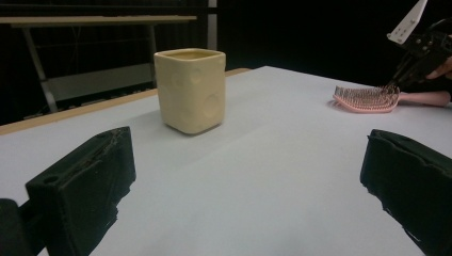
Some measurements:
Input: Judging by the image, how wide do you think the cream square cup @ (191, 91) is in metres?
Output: 0.096 m
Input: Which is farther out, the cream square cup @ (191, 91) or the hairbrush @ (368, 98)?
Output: the hairbrush
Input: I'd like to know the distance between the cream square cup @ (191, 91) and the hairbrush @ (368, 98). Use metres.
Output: 0.355 m
